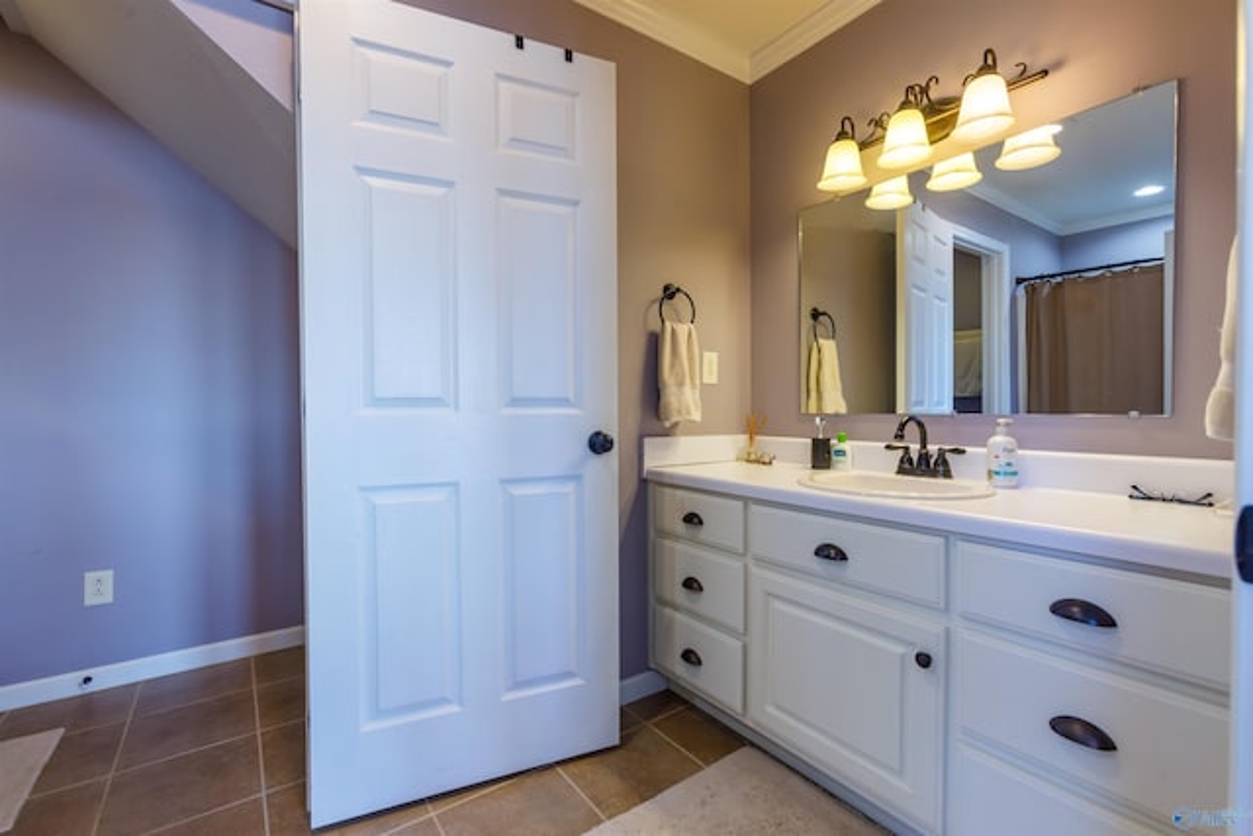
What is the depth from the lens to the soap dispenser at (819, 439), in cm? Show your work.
Edge pixels: (821, 416), (820, 470)
Real span across the view ≈ 18.5 cm
Span in pixels = sqrt((821 - 820)^2 + (470 - 416)^2) = 54 px
Focal length ≈ 570 px
Distance = focal length * real span / span in pixels = 570 * 18.5 / 54 = 195.3 cm
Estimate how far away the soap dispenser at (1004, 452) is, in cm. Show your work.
Edge pixels: (1003, 418), (1002, 488)
Real span across the view ≈ 18.2 cm
Span in pixels = sqrt((1003 - 1002)^2 + (488 - 418)^2) = 70 px
Distance = focal length * real span / span in pixels = 570 * 18.2 / 70 = 148.2 cm
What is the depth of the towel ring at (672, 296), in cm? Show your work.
Edge pixels: (663, 284), (663, 322)
Real span across the view ≈ 14.0 cm
Span in pixels = 322 - 284 = 38 px
Distance = focal length * real span / span in pixels = 570 * 14.0 / 38 = 210.0 cm
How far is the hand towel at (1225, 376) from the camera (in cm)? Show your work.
Edge pixels: (1235, 236), (1229, 441)
Real span across the view ≈ 35.2 cm
Span in pixels = sqrt((1235 - 1229)^2 + (441 - 236)^2) = 205 px
Distance = focal length * real span / span in pixels = 570 * 35.2 / 205 = 97.9 cm
